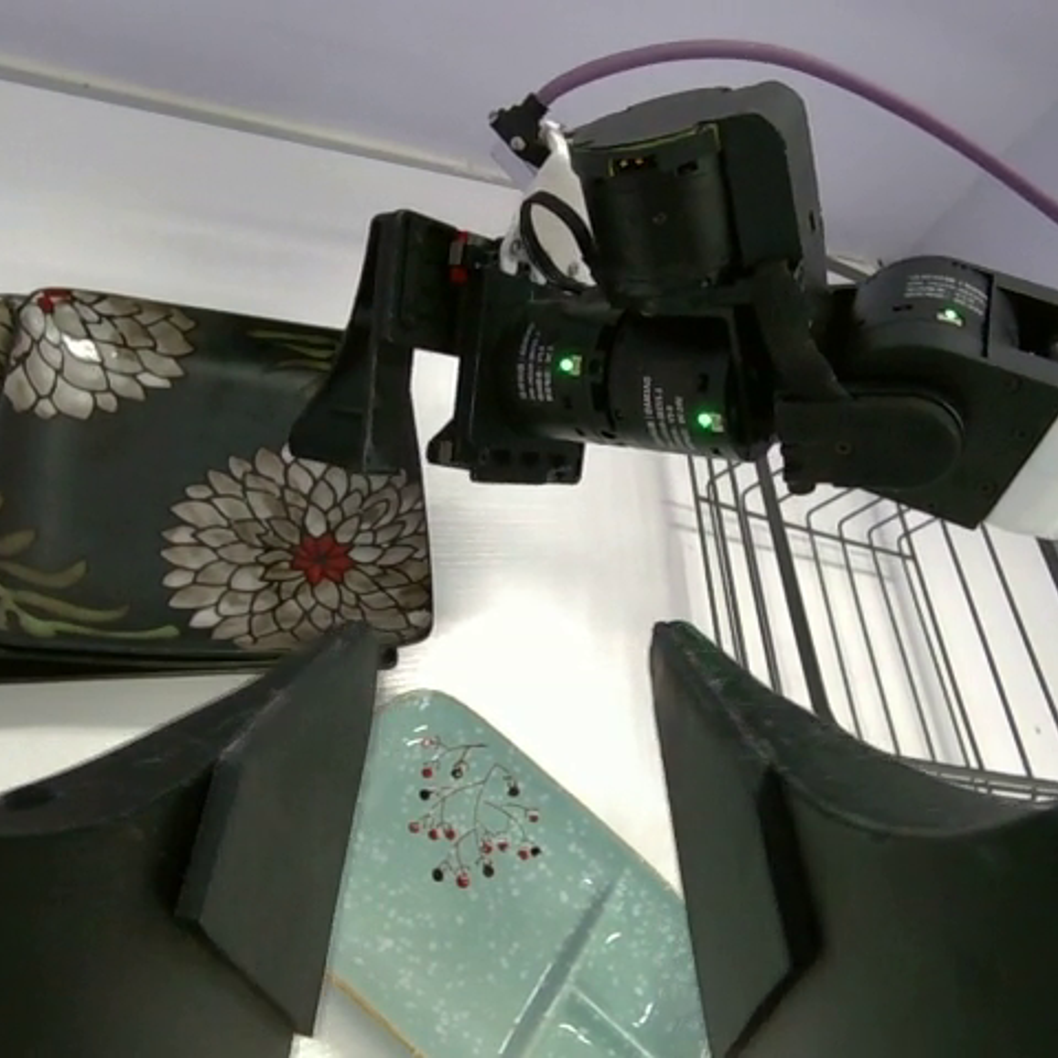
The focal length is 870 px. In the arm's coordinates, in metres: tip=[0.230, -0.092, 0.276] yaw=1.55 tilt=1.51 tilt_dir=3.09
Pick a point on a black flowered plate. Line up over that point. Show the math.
Black flowered plate: at (153, 523)
Where the gripper would land: (244, 925)
Error right in the image ≈ -0.076 m
Error up in the image ≈ 0.164 m
Image right, in the arm's axes = (cos(yaw), sin(yaw)) = (cos(1.55), sin(1.55)) = (0.021, 1.000)
Image up, in the arm's axes = (-sin(yaw), cos(yaw)) = (-1.000, 0.021)
Move = error right * image right + error up * image up = -0.076 * (0.021, 1.000) + 0.164 * (-1.000, 0.021) = (-0.166, -0.073) m
Goal = tip + move = (0.230, -0.092) + (-0.166, -0.073) = (0.064, -0.165) m
Distance to move = sqrt((-0.166)^2 + (-0.073)^2) = 0.181 m
Lined up before the move (within 0.02 m)? 0.181 >= 0.02, so no
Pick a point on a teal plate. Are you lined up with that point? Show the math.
Teal plate: at (505, 931)
Where the gripper would land: (244, 925)
Error right in the image ≈ 0.115 m
Error up in the image ≈ 0.006 m
Image right, in the arm's axes = (cos(yaw), sin(yaw)) = (cos(1.55), sin(1.55)) = (0.021, 1.000)
Image up, in the arm's axes = (-sin(yaw), cos(yaw)) = (-1.000, 0.021)
Move = error right * image right + error up * image up = 0.115 * (0.021, 1.000) + 0.006 * (-1.000, 0.021) = (-0.004, 0.115) m
Goal = tip + move = (0.230, -0.092) + (-0.004, 0.115) = (0.226, 0.023) m
Distance to move = sqrt((-0.004)^2 + 0.115^2) = 0.115 m
Lined up (within 0.02 m)? 0.115 >= 0.02, so no
